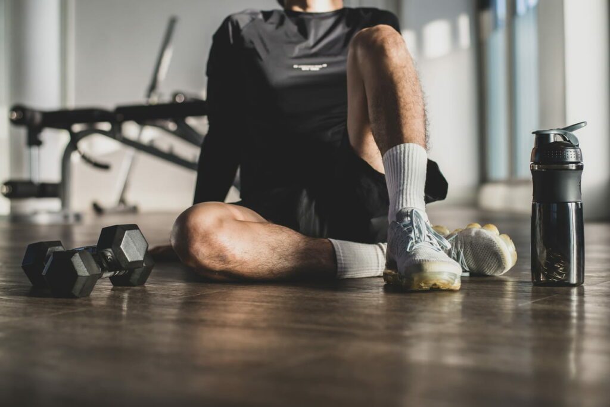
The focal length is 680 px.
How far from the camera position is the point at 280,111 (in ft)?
4.63

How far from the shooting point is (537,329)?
0.74 m

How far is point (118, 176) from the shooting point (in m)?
6.78

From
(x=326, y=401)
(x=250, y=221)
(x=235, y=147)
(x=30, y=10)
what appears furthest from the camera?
(x=30, y=10)

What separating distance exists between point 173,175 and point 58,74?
1.70m

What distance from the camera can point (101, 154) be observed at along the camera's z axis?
6750 millimetres

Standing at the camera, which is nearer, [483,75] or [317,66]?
[317,66]

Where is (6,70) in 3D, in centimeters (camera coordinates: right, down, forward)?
(-268, -119, 611)

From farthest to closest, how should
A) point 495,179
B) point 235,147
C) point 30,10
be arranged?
point 495,179, point 30,10, point 235,147

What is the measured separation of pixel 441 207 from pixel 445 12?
1793 millimetres

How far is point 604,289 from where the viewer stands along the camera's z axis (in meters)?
1.07

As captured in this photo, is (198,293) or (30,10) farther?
(30,10)

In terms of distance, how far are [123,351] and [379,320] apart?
0.98 feet

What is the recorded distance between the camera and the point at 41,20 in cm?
503

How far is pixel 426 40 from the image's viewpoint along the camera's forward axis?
615 cm

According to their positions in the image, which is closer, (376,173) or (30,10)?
(376,173)

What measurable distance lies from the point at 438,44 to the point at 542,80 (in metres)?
2.29

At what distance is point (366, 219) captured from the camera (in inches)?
51.6

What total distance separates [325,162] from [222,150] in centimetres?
24

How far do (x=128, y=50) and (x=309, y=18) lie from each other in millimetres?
5678

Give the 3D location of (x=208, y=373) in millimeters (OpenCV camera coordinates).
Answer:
(-80, 141, 563)

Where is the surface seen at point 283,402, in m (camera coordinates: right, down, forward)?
(-0.02, 0.14, 0.48)

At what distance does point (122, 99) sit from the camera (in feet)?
22.2
